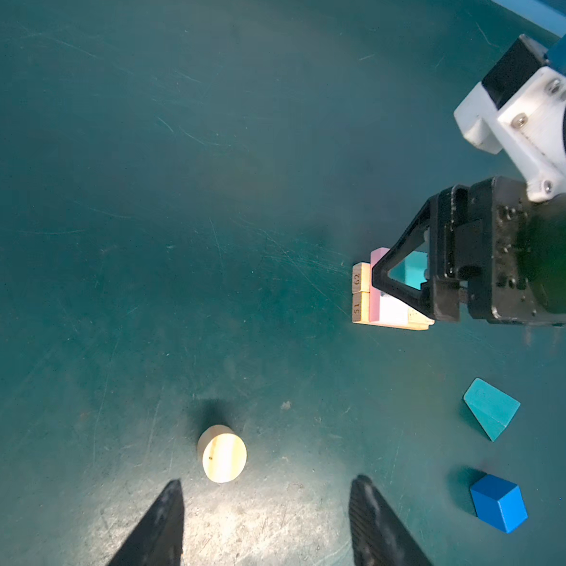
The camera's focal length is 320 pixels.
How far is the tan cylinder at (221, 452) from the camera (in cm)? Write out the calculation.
Physical size ≈ 3.0 cm
Edges: (201, 462), (244, 443)
Apparent size = √((244 - 201)² + (462 - 443)²) = 47 px
Distance from the camera = focal length · physical size / apparent size = 320 · 3.0 / 47 = 20.4 cm
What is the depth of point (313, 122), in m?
0.298
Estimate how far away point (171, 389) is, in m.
0.237
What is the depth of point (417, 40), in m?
0.350
